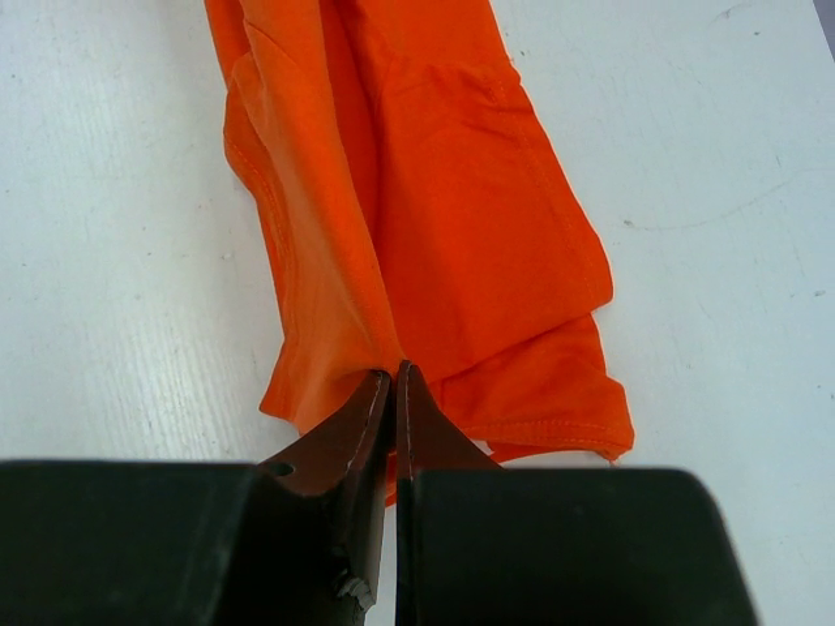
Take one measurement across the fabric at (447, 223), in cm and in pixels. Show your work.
Real size ≈ 17.7 cm
Edge pixels: (267, 249), (577, 206)
Size in pixels = sqrt((577 - 267)^2 + (249 - 206)^2) = 313 px
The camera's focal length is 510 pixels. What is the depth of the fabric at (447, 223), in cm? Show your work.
Distance from the camera = focal length * real size / size in pixels = 510 * 17.7 / 313 = 28.8 cm
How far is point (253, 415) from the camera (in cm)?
26.8
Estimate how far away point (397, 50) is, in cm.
29.1
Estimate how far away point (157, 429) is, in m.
0.261
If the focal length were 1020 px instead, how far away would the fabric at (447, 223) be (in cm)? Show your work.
Distance from the camera = focal length * real size / size in pixels = 1020 * 17.7 / 313 = 57.7 cm
